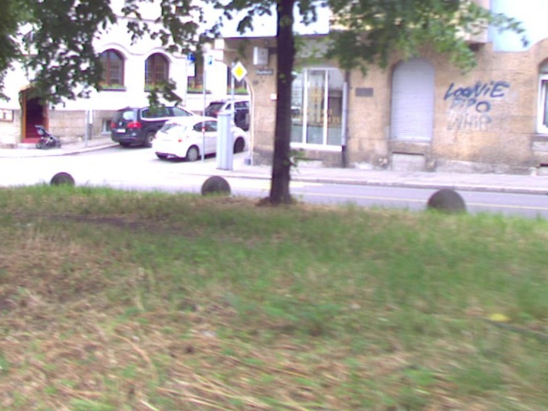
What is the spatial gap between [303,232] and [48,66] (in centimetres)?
312

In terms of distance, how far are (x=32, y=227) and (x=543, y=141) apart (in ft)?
43.7

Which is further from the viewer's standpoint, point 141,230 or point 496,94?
point 496,94

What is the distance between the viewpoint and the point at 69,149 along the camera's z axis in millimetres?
32416

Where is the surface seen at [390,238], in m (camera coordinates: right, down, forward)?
(1.04, 0.27, 6.92)

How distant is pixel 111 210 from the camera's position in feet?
32.1

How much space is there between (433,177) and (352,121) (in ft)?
10.6

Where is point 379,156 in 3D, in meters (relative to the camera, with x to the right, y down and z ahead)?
(2.87, -1.33, 20.75)

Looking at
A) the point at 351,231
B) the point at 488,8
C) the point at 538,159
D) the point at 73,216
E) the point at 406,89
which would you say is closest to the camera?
the point at 351,231

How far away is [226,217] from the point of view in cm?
881

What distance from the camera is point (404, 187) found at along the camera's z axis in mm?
17495

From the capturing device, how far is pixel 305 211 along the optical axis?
9592 mm

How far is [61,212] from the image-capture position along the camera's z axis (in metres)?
10.00

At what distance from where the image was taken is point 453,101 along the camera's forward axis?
19219 millimetres

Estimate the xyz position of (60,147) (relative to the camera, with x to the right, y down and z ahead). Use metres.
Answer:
(-9.21, -2.44, 32.07)

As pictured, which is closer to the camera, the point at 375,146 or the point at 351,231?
the point at 351,231

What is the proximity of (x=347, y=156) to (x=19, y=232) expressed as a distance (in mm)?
14598

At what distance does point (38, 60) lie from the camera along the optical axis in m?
7.92

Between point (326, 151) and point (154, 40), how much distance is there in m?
13.0

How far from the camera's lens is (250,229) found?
7979 mm

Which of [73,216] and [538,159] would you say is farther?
[538,159]

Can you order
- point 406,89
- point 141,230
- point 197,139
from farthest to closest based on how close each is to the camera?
point 197,139
point 406,89
point 141,230

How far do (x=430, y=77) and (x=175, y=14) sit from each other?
37.3 feet
